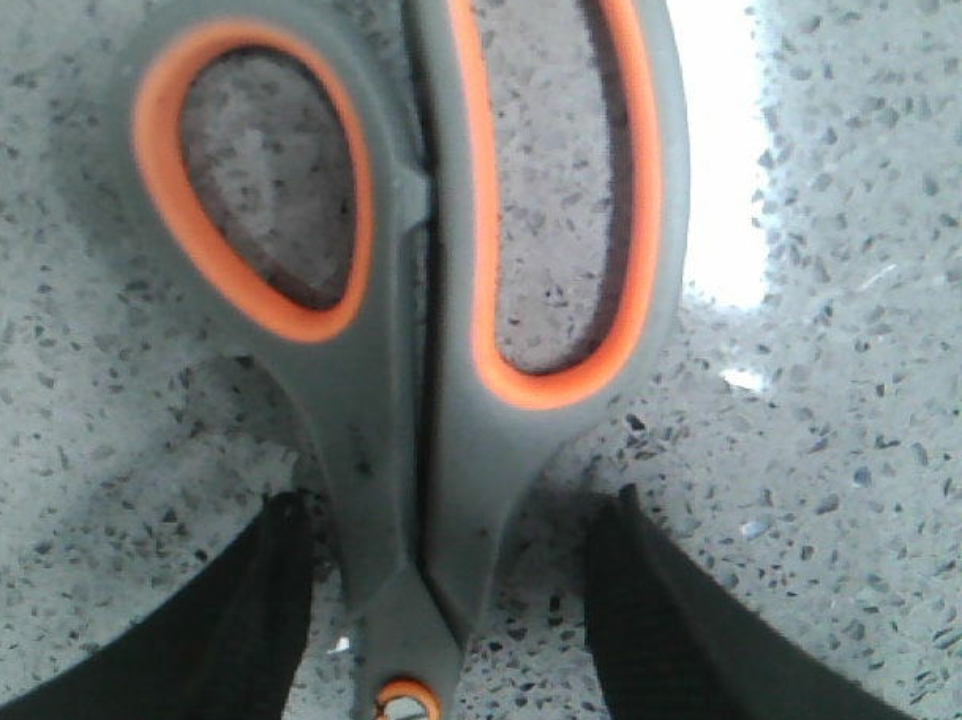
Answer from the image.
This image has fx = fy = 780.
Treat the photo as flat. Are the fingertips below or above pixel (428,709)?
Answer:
Above
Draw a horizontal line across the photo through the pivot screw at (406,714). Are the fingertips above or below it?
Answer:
Above
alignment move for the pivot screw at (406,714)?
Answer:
Left by 0.8 centimeters, down by 3.0 centimeters
